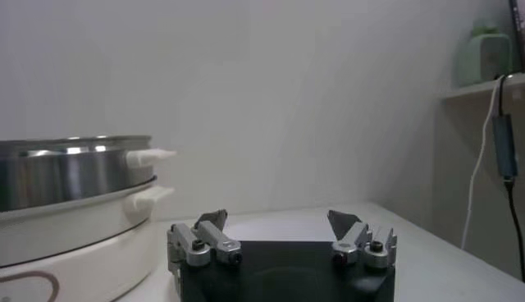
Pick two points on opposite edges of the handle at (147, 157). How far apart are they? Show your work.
Actual size ~ 6.7 cm
Edge pixels: (126, 160), (173, 155)
Size in pixels = sqrt((173 - 126)**2 + (160 - 155)**2) = 47 px
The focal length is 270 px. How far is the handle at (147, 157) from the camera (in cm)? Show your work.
Distance = focal length * actual size / size in pixels = 270 * 6.7 / 47 = 38.5 cm
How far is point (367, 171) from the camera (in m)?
0.750
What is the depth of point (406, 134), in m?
0.752
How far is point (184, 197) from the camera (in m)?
0.714
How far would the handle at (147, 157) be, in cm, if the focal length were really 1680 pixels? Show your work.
Distance = focal length * actual size / size in pixels = 1680 * 6.7 / 47 = 239.5 cm
